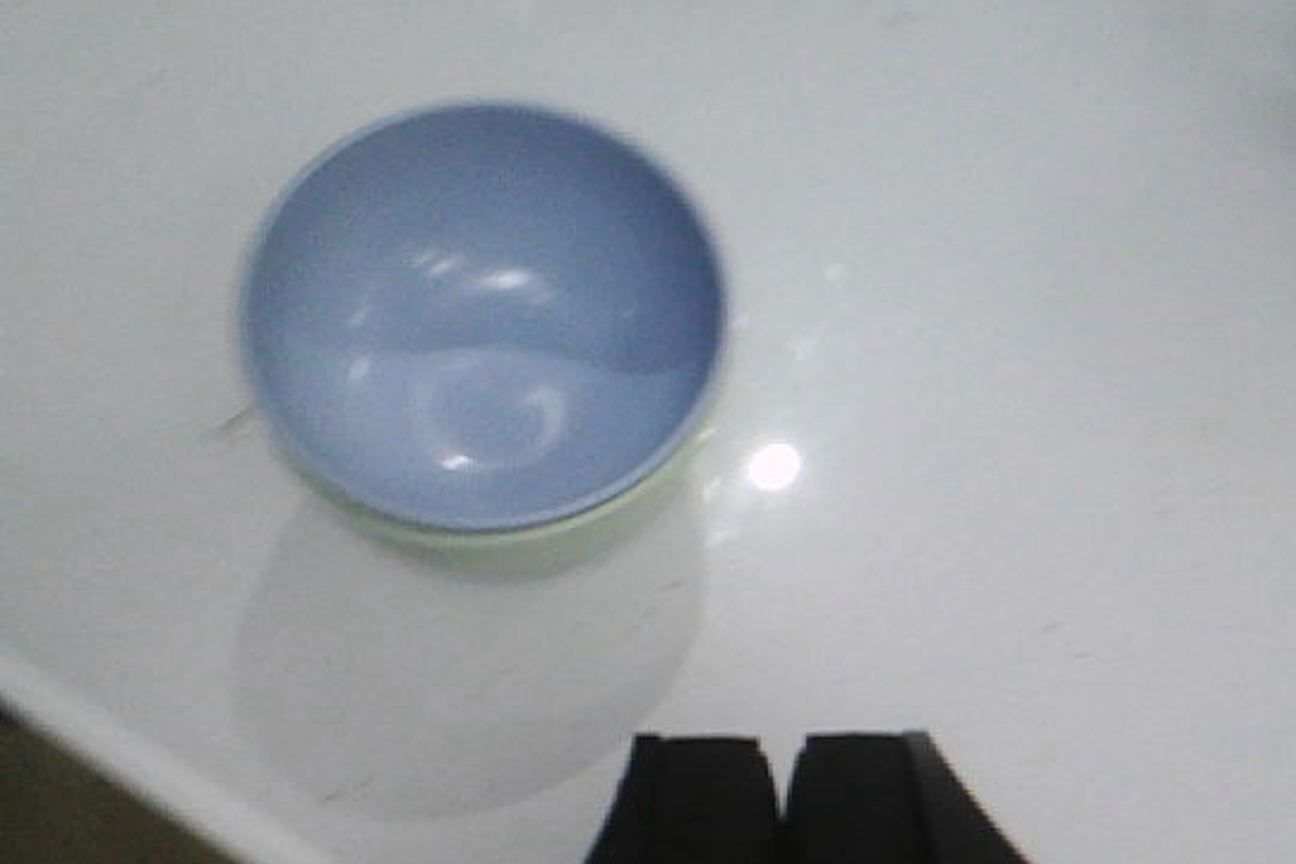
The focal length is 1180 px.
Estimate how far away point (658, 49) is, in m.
0.51
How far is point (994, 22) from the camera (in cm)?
53.2
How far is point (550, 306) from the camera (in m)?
0.40
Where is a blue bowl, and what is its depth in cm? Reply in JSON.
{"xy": [483, 315], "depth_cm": 39.2}
